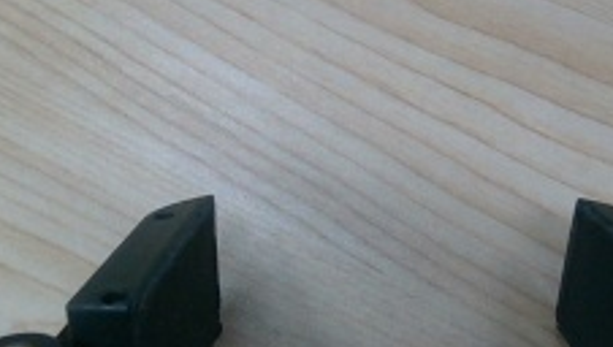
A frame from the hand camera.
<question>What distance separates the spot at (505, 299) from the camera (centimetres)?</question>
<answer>Approximately 10.5 cm.</answer>
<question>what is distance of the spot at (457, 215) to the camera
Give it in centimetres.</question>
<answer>It's 11.5 cm away.</answer>
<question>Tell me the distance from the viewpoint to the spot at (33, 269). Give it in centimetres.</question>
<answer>It's about 11.2 cm away.</answer>
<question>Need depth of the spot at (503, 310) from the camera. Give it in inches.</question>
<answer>The camera is 4.1 in from the spot at (503, 310).</answer>
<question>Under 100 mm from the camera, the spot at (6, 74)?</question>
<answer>No</answer>
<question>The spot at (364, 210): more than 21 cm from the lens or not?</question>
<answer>No</answer>
